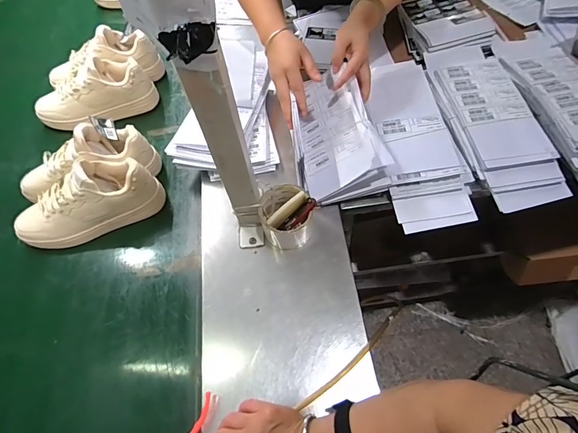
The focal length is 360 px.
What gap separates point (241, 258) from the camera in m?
0.579

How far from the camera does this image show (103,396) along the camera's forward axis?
1.682 ft

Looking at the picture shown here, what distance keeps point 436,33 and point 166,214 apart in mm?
662

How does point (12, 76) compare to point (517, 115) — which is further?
point (12, 76)

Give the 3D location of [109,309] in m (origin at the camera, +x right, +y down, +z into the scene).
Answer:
(-0.290, 0.151, 0.582)

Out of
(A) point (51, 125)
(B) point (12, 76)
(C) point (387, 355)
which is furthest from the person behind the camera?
(C) point (387, 355)

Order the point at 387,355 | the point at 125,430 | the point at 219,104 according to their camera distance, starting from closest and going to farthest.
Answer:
1. the point at 219,104
2. the point at 125,430
3. the point at 387,355

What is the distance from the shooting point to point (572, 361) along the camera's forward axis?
1122mm

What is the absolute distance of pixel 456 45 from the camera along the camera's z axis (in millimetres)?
750

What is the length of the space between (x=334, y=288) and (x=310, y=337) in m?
0.081

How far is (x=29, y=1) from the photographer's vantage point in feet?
3.359

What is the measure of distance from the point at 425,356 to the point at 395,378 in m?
0.127

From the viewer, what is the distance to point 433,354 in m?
1.154

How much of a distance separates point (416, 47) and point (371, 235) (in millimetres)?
454

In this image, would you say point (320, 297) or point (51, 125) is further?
point (51, 125)

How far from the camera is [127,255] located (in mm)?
624

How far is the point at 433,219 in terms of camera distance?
1.929 ft

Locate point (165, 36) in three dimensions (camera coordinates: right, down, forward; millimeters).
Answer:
(-103, -149, 298)

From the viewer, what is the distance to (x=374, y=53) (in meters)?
0.803

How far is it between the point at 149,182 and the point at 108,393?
333 mm

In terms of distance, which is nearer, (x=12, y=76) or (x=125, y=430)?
(x=125, y=430)

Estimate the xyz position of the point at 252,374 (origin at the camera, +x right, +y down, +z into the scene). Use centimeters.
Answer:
(-5.0, 21.7, 49.1)

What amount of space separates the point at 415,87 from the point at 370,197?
255 millimetres
